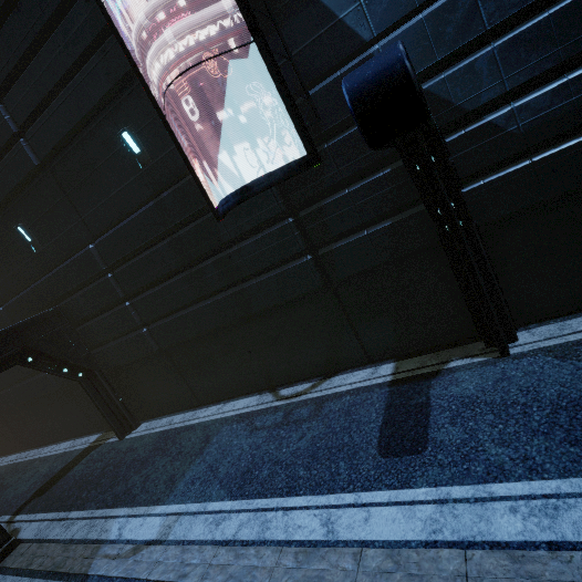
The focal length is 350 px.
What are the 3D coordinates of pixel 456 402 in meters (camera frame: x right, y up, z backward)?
(2.85, -1.91, -5.93)

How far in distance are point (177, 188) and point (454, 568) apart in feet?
27.8

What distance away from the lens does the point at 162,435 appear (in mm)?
10971

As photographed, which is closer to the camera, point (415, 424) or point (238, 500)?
point (415, 424)

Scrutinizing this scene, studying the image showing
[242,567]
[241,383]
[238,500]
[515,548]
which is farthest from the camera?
[241,383]

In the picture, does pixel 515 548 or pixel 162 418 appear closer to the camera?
pixel 515 548

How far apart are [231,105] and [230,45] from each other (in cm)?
104

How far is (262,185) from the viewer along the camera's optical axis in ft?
21.1

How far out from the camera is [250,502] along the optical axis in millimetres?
6201

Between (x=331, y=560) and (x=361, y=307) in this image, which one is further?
(x=361, y=307)

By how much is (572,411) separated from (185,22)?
942 cm

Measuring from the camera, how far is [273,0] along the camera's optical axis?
21.3 feet

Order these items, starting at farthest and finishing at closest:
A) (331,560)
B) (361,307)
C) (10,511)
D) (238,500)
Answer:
(10,511) → (361,307) → (238,500) → (331,560)

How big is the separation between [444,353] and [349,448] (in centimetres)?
297

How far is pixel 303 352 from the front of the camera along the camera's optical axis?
30.2 ft

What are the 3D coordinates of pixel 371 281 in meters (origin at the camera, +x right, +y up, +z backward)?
(1.80, 0.20, -7.79)

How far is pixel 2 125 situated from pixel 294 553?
40.0 ft

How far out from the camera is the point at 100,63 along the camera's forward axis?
806 centimetres

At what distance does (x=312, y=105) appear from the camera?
6609 mm

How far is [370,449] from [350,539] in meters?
1.54

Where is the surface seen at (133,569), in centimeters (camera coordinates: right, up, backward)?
(-268, -476, -611)

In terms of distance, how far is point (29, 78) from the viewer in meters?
8.92

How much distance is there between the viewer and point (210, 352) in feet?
34.3
